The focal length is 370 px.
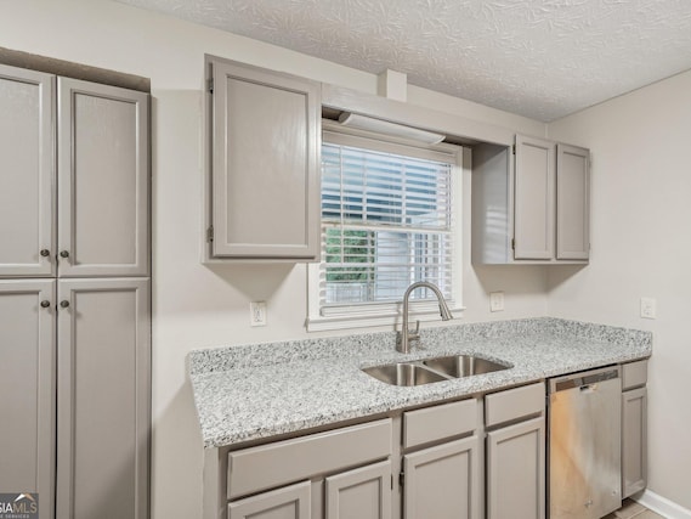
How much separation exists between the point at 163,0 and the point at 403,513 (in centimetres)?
226

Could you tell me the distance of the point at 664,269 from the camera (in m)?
2.10

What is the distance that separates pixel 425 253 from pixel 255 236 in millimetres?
1228

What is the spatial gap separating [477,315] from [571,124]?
4.90 feet

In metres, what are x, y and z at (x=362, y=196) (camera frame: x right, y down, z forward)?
(0.10, -0.37, 2.16)

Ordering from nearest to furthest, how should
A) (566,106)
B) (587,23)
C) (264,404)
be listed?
(264,404), (587,23), (566,106)

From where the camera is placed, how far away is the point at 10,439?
1.41m

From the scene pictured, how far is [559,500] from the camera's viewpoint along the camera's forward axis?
5.94 ft

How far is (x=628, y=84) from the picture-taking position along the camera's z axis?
2.17 m

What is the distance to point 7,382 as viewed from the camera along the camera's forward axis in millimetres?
1412

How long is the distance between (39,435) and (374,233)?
5.76 feet

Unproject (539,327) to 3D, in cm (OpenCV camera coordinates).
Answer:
(141, 49, 271)

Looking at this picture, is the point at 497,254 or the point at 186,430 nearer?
the point at 186,430

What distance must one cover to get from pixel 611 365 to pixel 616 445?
0.43 m

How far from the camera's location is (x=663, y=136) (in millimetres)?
2107

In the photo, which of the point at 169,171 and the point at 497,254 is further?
the point at 497,254

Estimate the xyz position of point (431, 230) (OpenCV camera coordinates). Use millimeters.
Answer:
(552, -186, 2384)

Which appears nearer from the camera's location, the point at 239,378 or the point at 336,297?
the point at 239,378

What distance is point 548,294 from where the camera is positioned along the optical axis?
278 cm

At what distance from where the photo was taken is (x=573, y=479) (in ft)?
6.08

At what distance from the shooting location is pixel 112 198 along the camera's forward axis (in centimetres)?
157

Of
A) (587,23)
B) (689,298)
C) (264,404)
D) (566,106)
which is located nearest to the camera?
(264,404)

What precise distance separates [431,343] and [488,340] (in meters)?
0.45
